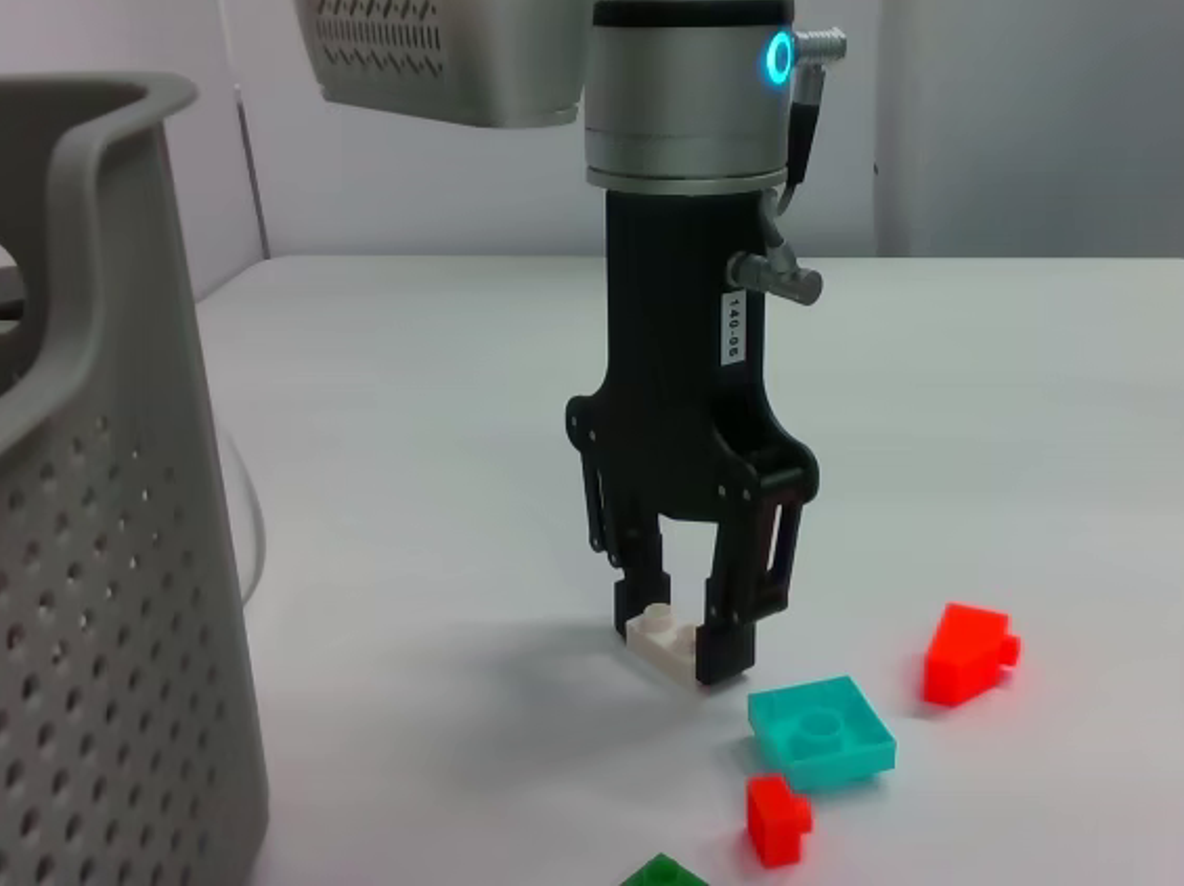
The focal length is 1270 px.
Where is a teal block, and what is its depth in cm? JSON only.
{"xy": [822, 738], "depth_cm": 34.6}
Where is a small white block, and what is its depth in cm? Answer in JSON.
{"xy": [654, 635], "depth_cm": 39.4}
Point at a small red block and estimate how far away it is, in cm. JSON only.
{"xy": [971, 646], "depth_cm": 37.5}
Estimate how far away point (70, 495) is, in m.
0.23
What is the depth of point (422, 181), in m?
0.81
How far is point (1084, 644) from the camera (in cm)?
40.0
